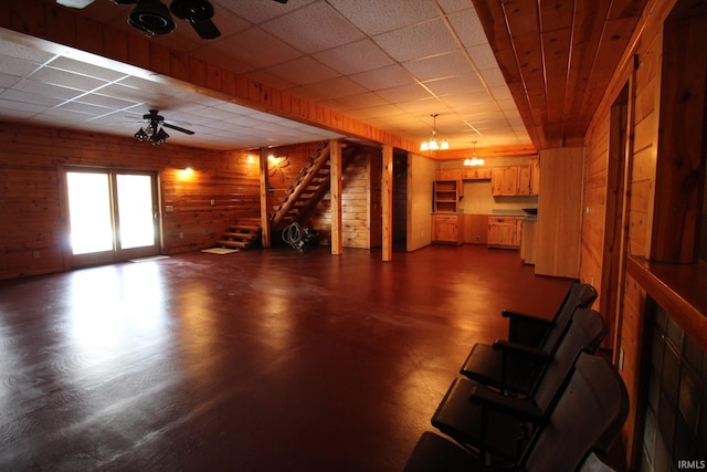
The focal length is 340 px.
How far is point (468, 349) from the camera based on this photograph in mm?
3074

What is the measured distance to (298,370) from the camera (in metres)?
2.73

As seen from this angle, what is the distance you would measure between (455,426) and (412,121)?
17.8ft

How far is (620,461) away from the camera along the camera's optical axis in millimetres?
1791

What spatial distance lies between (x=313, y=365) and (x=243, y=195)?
8398 mm

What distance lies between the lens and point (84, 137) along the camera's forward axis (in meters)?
6.72

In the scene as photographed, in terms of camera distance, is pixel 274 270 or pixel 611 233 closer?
pixel 611 233

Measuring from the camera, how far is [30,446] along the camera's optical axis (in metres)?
1.90

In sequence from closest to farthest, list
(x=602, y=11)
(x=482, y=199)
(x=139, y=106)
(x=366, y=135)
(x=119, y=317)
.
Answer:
(x=602, y=11)
(x=119, y=317)
(x=139, y=106)
(x=366, y=135)
(x=482, y=199)

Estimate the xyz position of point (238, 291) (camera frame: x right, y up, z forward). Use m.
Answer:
(-1.70, -0.81, 5.01)

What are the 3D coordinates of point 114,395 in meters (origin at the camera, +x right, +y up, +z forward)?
(-1.69, -1.13, 2.41)

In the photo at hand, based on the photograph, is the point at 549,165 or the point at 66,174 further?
the point at 66,174

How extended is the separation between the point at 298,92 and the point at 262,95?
52 centimetres

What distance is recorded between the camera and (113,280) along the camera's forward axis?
18.9 feet

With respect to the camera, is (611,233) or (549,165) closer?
(611,233)

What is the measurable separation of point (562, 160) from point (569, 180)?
0.34 meters

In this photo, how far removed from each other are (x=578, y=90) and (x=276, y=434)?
380 centimetres

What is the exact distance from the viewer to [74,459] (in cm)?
181

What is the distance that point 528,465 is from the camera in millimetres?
1202

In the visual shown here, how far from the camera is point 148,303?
445 cm

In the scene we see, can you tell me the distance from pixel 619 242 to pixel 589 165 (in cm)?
253

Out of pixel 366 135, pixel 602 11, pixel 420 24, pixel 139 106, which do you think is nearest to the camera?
pixel 602 11

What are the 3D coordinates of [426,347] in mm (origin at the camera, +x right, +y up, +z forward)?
(673, -1022, 3119)
